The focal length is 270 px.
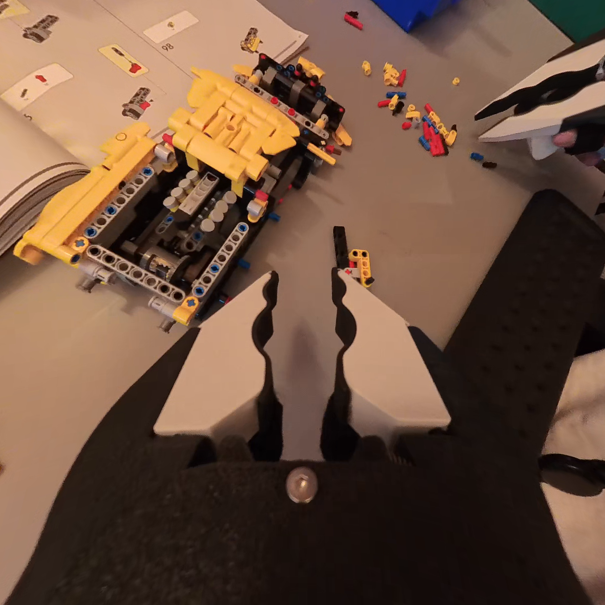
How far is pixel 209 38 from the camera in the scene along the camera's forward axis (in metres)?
0.249

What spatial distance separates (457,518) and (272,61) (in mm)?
313

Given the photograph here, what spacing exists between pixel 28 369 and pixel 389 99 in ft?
1.245

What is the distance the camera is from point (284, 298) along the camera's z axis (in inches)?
8.17

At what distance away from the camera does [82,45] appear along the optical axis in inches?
8.42

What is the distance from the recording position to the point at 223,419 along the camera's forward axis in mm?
65

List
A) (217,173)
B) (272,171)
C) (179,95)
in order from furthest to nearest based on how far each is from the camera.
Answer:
(179,95)
(272,171)
(217,173)

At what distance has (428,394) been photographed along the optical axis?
7.0cm

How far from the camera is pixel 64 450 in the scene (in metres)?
0.157

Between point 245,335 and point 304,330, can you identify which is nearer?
point 245,335

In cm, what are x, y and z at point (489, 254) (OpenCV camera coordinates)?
(19.0, -5.0, 26.7)

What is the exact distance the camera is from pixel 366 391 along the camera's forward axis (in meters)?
0.072

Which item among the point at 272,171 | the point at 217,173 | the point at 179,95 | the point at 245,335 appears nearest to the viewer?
the point at 245,335

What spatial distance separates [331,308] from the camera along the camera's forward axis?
0.704ft

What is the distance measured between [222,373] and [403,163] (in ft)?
0.930

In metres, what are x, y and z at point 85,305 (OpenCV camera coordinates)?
(-0.139, 0.001, 0.176)

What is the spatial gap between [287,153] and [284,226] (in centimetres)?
6.4

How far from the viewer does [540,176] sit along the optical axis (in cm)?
31.6

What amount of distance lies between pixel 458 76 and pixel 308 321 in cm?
37.5

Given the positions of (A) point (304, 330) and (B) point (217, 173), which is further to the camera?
(A) point (304, 330)

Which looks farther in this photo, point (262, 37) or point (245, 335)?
point (262, 37)

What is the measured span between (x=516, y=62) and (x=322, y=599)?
0.588 m

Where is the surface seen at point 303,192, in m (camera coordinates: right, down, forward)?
(0.001, -0.098, 0.235)
